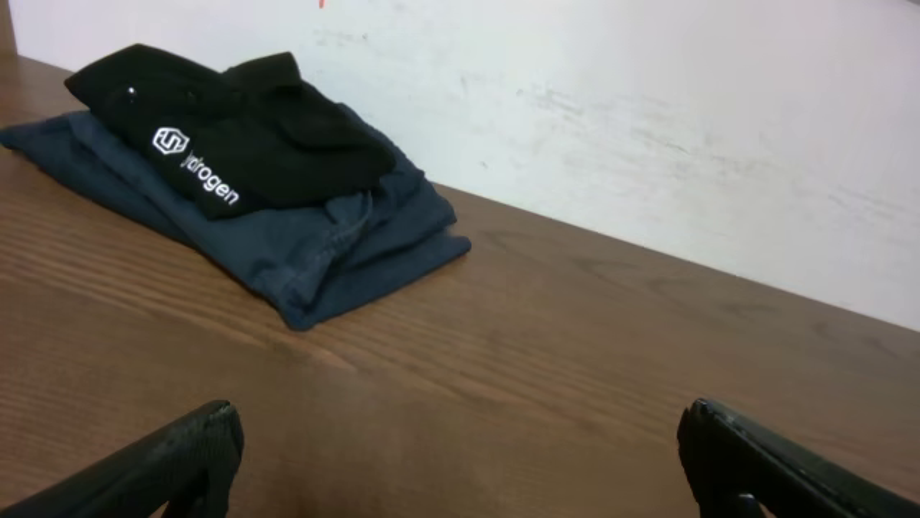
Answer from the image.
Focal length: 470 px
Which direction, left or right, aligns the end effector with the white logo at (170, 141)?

From what I can see, left.

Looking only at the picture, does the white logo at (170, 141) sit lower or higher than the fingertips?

In the picture, the white logo at (170, 141) appears higher than the fingertips.

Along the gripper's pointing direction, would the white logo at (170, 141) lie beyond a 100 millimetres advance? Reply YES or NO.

YES

